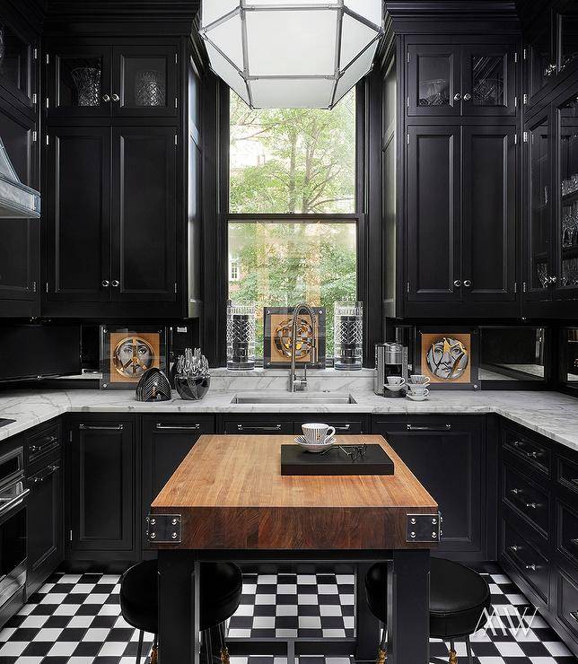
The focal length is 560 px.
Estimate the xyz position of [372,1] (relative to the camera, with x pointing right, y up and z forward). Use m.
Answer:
(0.25, 0.99, 1.69)

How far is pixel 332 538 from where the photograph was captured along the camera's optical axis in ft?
5.07

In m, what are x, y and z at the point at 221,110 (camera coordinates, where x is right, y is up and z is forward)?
(-0.48, 1.57, 4.00)

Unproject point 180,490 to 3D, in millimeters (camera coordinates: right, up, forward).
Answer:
(-327, -478, 1700)

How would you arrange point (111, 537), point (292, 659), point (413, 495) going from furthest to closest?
point (111, 537)
point (292, 659)
point (413, 495)

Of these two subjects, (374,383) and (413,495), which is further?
(374,383)

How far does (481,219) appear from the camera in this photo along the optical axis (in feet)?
11.3

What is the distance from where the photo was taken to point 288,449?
2.12 metres

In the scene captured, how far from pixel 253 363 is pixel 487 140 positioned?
6.83ft

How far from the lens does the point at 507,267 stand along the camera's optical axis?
346cm

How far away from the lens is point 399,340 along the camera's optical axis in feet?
12.9

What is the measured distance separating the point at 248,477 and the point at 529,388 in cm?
262

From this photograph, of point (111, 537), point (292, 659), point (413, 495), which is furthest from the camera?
point (111, 537)

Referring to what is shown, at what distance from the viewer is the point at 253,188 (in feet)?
13.2

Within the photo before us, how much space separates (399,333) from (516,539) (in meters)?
1.51

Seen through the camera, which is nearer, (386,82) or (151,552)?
(151,552)

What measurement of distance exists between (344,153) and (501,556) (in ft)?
9.14

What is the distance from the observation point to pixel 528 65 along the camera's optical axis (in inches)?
133

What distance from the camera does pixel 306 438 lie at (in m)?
2.10

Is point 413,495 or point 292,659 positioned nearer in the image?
point 413,495

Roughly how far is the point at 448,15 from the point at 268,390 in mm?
2595

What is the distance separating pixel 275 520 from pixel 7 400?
2.46 m

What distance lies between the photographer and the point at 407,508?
5.10 ft
